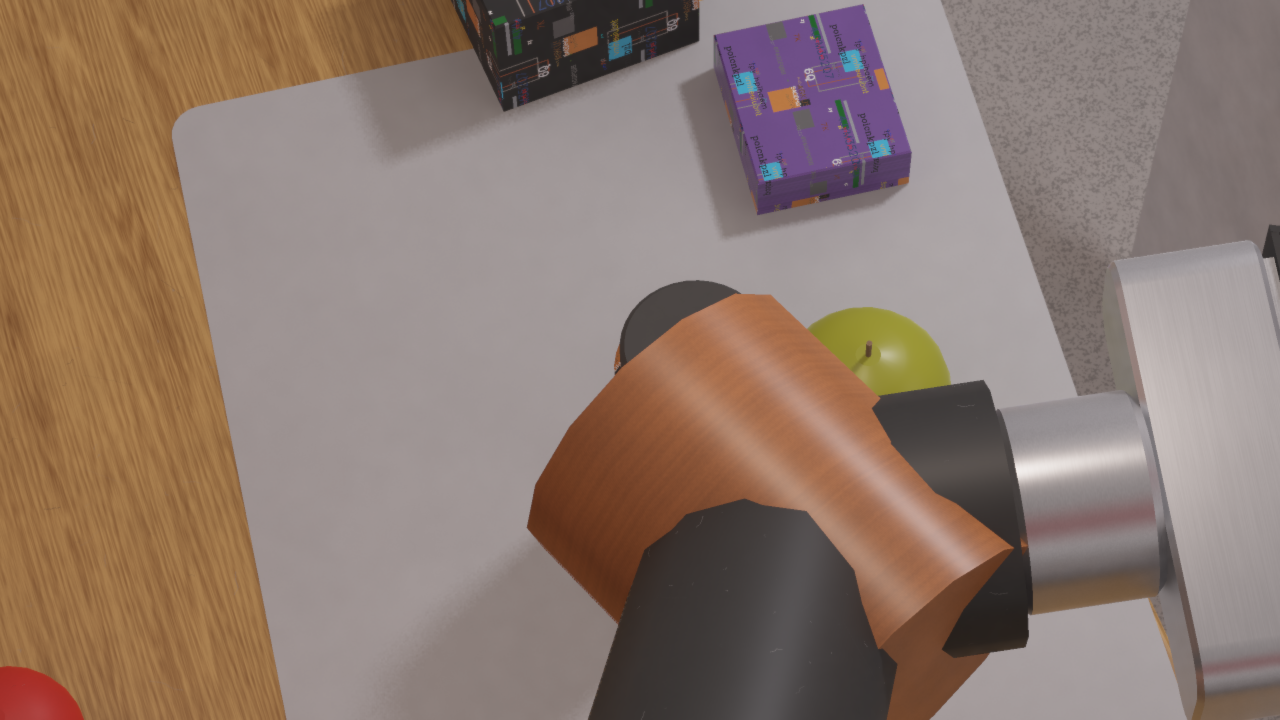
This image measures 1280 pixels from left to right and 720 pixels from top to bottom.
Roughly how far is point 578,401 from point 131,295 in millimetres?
212

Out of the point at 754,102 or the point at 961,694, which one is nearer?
the point at 961,694

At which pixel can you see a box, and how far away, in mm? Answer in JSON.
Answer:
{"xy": [811, 109], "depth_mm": 1417}

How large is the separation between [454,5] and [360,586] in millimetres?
302

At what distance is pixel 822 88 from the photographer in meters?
1.422

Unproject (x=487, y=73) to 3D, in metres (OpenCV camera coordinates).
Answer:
(-0.072, -0.134, 1.457)

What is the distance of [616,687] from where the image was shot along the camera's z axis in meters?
0.869

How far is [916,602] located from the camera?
90.2cm

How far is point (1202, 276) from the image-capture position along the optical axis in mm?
968

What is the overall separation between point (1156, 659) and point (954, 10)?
1.330m

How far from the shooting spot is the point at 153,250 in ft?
4.666

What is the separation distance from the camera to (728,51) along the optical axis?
56.41 inches

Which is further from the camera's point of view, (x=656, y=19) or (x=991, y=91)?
(x=991, y=91)

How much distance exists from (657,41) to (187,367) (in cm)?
26.8

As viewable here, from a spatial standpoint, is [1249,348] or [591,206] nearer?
[1249,348]

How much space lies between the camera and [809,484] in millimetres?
921

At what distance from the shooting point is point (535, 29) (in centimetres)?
140.6

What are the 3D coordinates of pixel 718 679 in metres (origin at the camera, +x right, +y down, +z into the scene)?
(0.021, 0.087, 0.850)
